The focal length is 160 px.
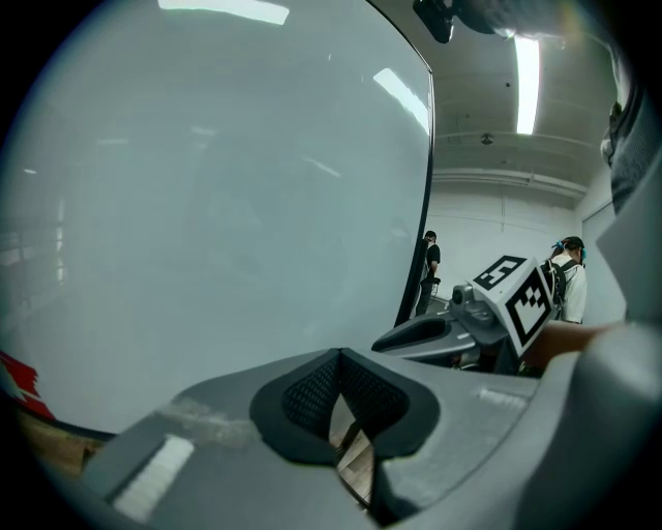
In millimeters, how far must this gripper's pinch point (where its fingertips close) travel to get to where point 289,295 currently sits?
77

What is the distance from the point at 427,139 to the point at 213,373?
537 millimetres

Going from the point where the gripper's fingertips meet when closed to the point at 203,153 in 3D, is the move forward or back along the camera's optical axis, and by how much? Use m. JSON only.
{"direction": "back", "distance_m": 0.026}

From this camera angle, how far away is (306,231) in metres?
0.156

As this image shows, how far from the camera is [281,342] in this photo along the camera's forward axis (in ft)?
0.551

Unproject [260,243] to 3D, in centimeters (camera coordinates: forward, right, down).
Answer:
(13.1, -6.4, -2.0)

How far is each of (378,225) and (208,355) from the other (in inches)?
10.27

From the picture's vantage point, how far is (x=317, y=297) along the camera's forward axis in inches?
7.26

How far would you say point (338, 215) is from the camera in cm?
17.5

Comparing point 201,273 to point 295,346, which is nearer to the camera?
point 201,273

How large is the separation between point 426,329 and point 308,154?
0.784 feet

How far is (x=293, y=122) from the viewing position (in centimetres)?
11.6

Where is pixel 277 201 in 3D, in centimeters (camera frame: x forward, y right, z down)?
(13.1, -4.9, -5.8)

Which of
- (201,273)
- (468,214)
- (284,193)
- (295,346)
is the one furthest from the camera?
(468,214)

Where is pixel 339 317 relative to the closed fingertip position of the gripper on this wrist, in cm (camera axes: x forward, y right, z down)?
(10.7, 0.3, 2.0)

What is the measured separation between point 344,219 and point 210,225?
0.138 m

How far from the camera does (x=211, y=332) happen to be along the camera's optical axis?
0.118 m

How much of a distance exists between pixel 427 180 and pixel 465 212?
3.246 m

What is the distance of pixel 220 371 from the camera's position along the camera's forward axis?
127 mm

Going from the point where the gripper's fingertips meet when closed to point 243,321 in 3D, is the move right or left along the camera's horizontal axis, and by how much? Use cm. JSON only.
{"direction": "left", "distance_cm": 9.4}

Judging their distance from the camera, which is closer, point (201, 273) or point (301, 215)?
point (201, 273)

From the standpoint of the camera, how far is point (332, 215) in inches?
6.69

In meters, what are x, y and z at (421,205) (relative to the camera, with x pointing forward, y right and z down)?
(0.283, 0.184, -0.124)

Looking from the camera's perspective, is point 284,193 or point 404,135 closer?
point 284,193

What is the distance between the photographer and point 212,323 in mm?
117

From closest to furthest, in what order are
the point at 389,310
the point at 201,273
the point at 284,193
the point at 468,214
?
1. the point at 201,273
2. the point at 284,193
3. the point at 389,310
4. the point at 468,214
